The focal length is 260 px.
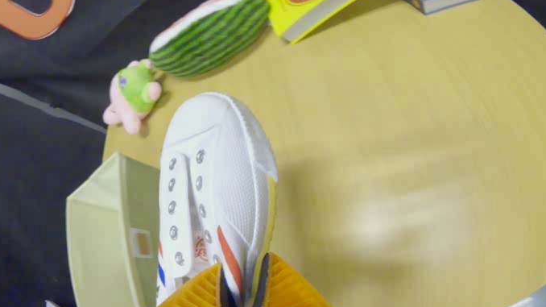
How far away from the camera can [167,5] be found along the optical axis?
0.568m

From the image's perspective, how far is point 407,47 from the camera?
0.323m

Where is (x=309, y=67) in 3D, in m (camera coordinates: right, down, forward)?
(0.065, -0.163, 0.408)

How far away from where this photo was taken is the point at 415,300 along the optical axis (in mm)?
203

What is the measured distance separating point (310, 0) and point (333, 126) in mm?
260

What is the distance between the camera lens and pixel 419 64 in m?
0.305

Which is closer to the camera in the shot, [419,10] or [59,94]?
[419,10]

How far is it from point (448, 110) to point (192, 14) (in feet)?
1.525

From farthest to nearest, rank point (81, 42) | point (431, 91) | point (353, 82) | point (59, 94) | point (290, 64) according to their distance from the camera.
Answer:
1. point (59, 94)
2. point (81, 42)
3. point (290, 64)
4. point (353, 82)
5. point (431, 91)

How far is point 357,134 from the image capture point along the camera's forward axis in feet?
1.072

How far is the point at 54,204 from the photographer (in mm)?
707

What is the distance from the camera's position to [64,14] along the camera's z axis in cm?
44.9

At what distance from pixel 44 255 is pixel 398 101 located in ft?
3.869

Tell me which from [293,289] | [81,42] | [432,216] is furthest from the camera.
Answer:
[81,42]

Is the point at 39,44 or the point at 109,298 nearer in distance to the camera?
the point at 109,298

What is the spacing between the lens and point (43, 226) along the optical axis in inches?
25.32

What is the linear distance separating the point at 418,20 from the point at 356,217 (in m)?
0.367

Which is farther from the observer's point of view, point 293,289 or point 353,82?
point 353,82

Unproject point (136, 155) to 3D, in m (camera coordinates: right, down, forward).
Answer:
(-0.340, 0.004, 0.587)

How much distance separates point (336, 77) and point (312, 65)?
5.5cm

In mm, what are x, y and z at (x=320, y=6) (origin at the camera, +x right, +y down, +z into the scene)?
(91, -278, 362)

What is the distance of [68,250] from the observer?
303 millimetres

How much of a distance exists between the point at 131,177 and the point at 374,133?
0.315 metres
